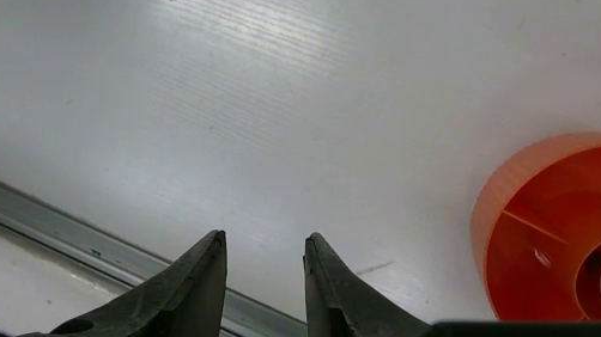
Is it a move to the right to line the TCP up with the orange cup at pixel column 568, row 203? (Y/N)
Y.
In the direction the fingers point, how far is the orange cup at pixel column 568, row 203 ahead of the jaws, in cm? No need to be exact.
Approx. 11 centimetres.
